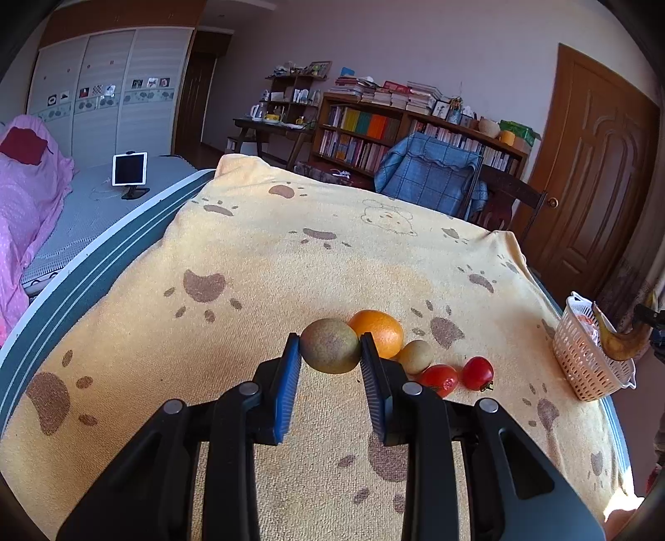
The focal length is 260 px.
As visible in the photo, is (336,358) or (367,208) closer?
(336,358)

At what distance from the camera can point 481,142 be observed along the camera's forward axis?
1156 mm

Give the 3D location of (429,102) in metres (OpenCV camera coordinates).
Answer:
(0.609, -1.058, 1.230)

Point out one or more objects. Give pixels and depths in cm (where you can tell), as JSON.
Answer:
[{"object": "pink-covered bed", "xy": [25, 208]}, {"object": "banana", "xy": [624, 343]}, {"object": "brown-green kiwi", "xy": [331, 345], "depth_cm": 10.9}, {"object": "smaller kiwi", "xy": [417, 356], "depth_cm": 17.7}, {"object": "basket", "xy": [582, 362]}, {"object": "blue cloth", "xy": [432, 174], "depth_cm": 124.0}]

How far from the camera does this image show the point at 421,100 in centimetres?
124.7

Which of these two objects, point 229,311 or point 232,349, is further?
point 229,311

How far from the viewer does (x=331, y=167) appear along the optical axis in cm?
176.5

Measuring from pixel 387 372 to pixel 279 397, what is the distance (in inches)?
1.62

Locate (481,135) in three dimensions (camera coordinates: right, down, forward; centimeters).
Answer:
(84.8, -78.3, 109.8)

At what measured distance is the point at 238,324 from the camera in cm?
18.4

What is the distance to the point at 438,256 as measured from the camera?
0.35 m

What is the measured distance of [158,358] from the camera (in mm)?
138

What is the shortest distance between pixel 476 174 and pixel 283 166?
2.09 m

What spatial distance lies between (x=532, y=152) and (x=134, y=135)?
4005mm

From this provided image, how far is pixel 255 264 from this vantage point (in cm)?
23.8

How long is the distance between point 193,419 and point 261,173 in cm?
43.4

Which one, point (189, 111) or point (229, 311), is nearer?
point (229, 311)

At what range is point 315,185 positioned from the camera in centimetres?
44.5
